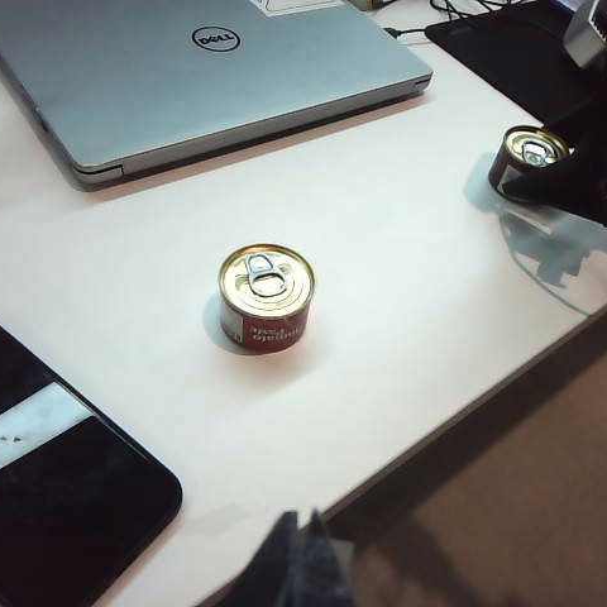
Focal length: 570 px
Operator: What side-to-side motion aligns the claw with the phone at (x=56, y=498)?
Robot: left by 12.7 centimeters
Operator: How far forward must the end effector still travel before its fingertips draw level with the phone at (x=56, y=498)?
Robot: 11.9 centimeters
